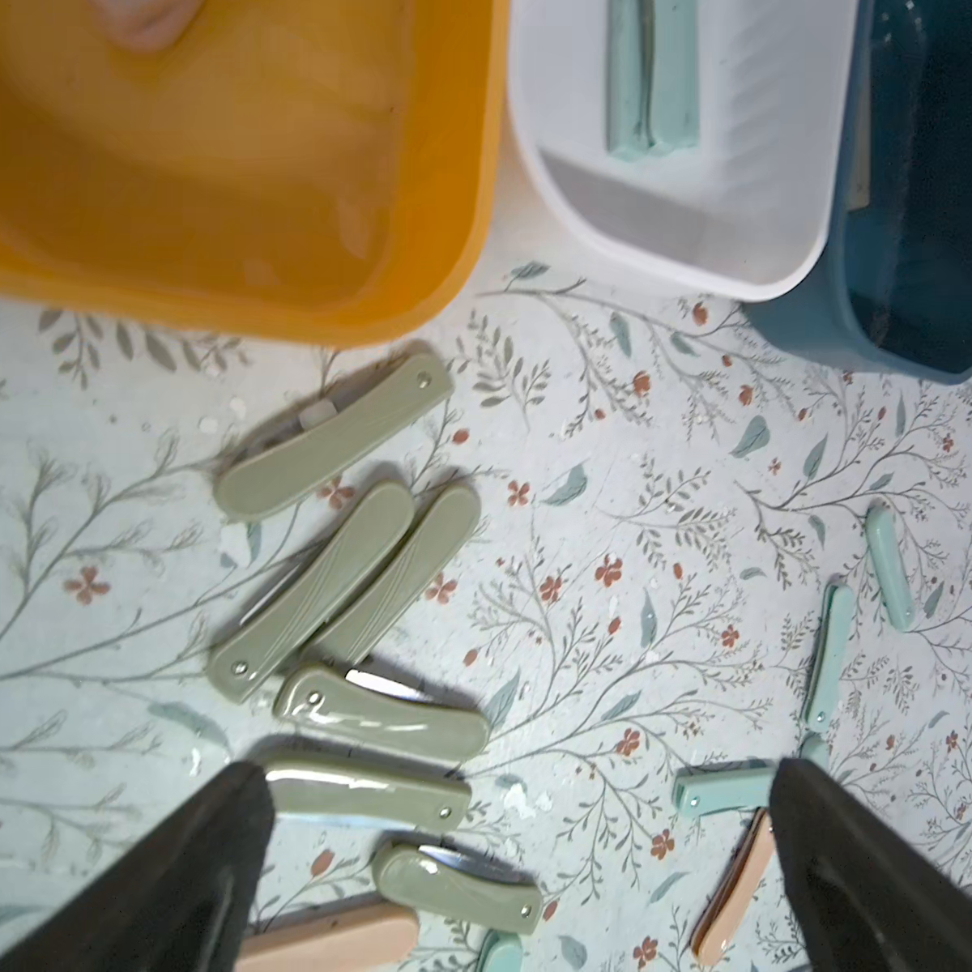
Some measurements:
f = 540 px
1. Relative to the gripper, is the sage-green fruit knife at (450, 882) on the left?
yes
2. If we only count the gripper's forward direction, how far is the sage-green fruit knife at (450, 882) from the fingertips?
0.087 metres
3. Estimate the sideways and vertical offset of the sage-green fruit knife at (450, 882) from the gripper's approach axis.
left: 0.039 metres, down: 0.184 metres
